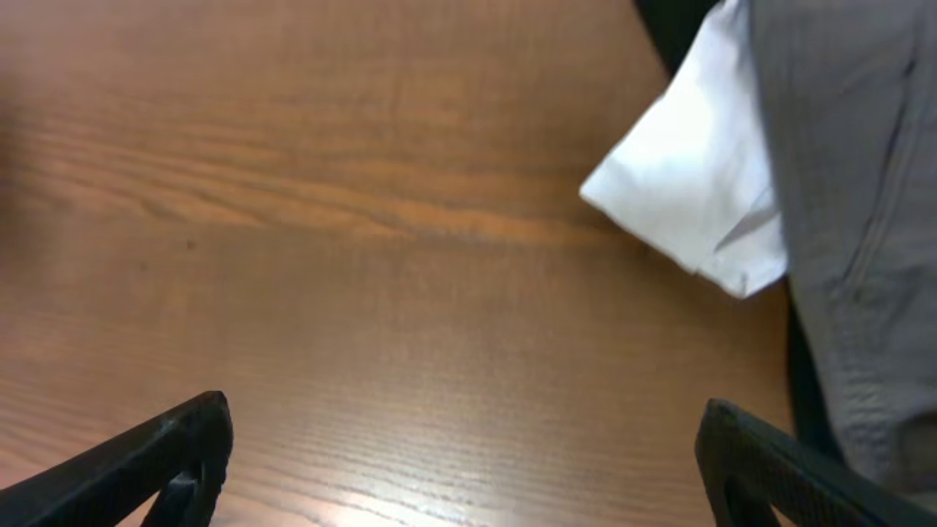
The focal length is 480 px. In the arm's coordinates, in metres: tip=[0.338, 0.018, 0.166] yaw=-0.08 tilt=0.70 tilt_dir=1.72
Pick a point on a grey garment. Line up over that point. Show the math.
Grey garment: at (864, 220)
Going straight down, the gripper lands at: (523, 401)
Gap right in the image ≈ 0.159 m
Gap up in the image ≈ 0.083 m
Image right, in the arm's axes = (cos(yaw), sin(yaw)) = (cos(-0.08), sin(-0.08)) = (0.997, -0.080)
Image up, in the arm's axes = (-sin(yaw), cos(yaw)) = (0.080, 0.997)
Move = gap right × image right + gap up × image up = 0.159 × (0.997, -0.080) + 0.083 × (0.080, 0.997) = (0.165, 0.070) m
New position = tip + move = (0.338, 0.018) + (0.165, 0.070) = (0.503, 0.088) m
Length of the move = √(0.165² + 0.070²) = 0.179 m
Lined up before moving (within 0.02 m)? 0.179 ≥ 0.02, so no
